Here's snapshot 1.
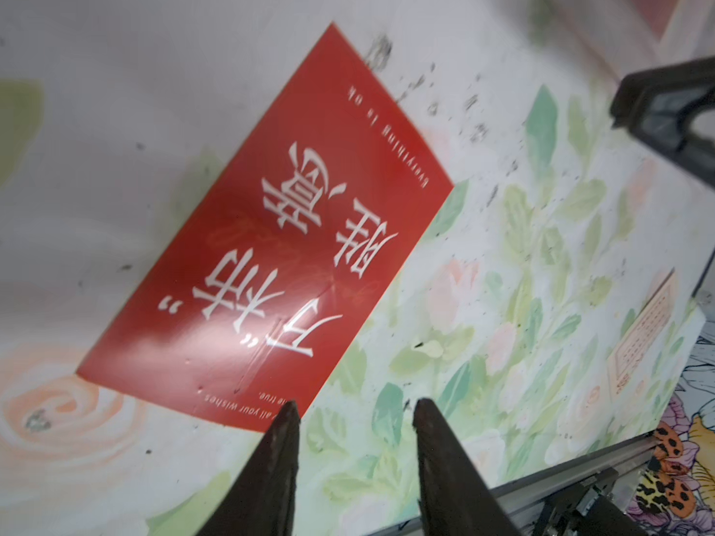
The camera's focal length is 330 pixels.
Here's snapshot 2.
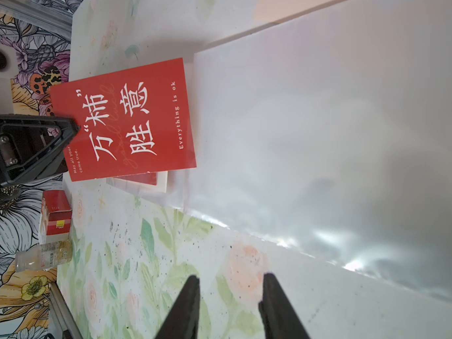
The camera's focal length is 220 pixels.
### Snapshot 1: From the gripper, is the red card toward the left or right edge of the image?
left

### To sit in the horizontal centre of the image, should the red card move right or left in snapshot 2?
right

